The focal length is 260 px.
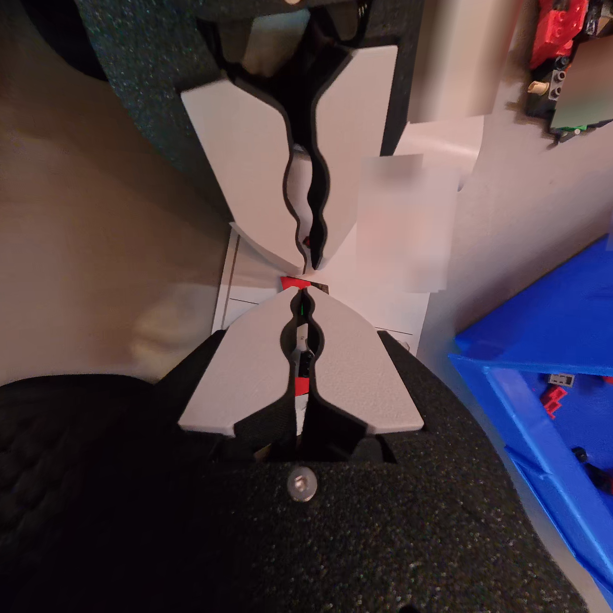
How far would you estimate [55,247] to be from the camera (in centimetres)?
14.7

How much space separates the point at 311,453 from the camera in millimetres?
159

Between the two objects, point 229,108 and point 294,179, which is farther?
point 294,179

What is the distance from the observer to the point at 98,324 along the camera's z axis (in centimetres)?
15.1

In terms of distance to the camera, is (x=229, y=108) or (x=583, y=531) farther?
(x=583, y=531)

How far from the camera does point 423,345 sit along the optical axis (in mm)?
164

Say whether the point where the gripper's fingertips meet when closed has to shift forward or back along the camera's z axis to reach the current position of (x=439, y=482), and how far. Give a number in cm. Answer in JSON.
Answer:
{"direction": "back", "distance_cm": 9.1}

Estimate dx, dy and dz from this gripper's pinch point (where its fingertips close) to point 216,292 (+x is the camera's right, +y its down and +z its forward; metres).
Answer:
(-0.052, 0.001, 0.011)

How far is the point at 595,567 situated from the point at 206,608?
0.687ft

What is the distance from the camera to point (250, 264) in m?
0.154

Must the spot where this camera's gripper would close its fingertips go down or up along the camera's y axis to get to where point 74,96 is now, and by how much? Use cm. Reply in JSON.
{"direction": "up", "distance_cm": 10.7}

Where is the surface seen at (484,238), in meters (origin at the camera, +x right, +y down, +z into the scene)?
(0.112, -0.043, 0.162)

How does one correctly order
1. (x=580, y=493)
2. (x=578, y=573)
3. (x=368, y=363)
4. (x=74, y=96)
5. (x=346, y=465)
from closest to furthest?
(x=346, y=465) → (x=368, y=363) → (x=580, y=493) → (x=74, y=96) → (x=578, y=573)

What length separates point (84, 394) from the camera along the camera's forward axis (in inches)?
5.48

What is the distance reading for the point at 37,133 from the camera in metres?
0.143

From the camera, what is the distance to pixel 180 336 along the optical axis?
155 mm

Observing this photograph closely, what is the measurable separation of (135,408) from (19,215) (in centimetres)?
16.0

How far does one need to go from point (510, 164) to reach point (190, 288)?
0.691ft

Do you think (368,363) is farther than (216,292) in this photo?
No

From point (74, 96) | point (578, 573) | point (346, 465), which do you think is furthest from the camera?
point (578, 573)

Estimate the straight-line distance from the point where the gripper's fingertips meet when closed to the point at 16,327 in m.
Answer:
0.167

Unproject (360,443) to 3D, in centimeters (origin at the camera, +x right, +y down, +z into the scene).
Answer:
(1.3, 3.2, 6.0)

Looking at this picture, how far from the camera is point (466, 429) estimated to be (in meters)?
0.063

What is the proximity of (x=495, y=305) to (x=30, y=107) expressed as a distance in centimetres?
29.5

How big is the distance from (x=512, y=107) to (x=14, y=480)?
35.2 cm

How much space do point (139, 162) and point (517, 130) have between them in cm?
22.7

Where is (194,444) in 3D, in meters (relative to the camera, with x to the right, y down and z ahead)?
(-0.026, 0.032, 0.060)
